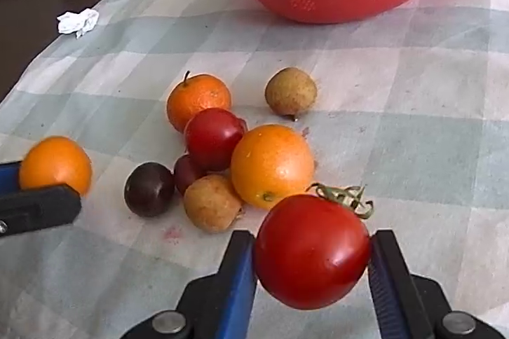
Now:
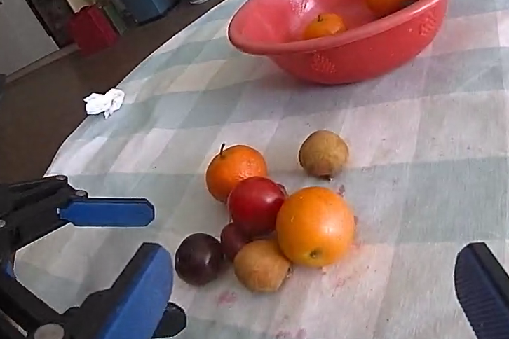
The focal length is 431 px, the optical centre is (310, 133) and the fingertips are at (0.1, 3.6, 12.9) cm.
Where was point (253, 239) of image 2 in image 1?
[206, 173]
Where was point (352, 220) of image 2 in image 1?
[311, 164]
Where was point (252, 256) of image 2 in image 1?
[204, 191]
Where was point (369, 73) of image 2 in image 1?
[349, 15]
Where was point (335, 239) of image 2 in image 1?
[290, 183]
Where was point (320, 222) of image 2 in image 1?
[276, 163]
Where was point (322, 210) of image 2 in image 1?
[280, 150]
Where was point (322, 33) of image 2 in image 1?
out of view
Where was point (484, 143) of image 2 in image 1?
[461, 103]
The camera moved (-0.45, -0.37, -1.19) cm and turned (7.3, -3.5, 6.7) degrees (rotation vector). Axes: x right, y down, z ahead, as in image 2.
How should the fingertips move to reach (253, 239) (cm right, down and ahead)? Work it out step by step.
Same point in image 1: (206, 173)
Lens distortion: small
Without the rotation = (206, 173) rotated by (-7.3, 3.5, -6.7) degrees = (240, 239)
Disparity in x = 240 − 253 = -13 px
Pixels from centre = 240 − 310 = -70 px
Depth = (focal length × move right − pixels from centre × move ahead) / disparity = (431 × (-0.45) − (-70) × (-1.19)) / (-13) = (-193.95 − 83.3) / (-13) = -277.25 / (-13) = 21.3 cm
Right of the camera ≈ -2.9 cm
Down from the camera ≈ 5.4 cm
Offset = (right, down, depth) − fingertips = (-2.9, 5.4, 21.3) − (0.1, 3.6, 12.9) = (-3.0, 1.8, 8.4) cm
Would closing now pinch that exact spot? no
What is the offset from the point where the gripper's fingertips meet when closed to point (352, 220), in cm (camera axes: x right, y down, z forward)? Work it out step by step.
Same point in image 1: (311, 164)
Lens distortion: small
Without the rotation = (311, 164) rotated by (-7.3, 3.5, -6.7) degrees = (345, 218)
Disparity in x = 345 − 352 = -7 px, too small to triangulate
Estimated depth ≈ 19.5 cm
Right of the camera = (x − centre x) × depth / focal length = (352 − 310) × 19.5 / 431 = 1.9 cm
Down from the camera = (y − centre y) × depth / focal length = (220 − 133) × 19.5 / 431 = 3.9 cm
Offset = (right, down, depth) − fingertips = (1.9, 3.9, 19.5) − (0.1, 3.6, 12.9) = (1.8, 0.3, 6.6) cm
Would closing now pinch that exact spot? no
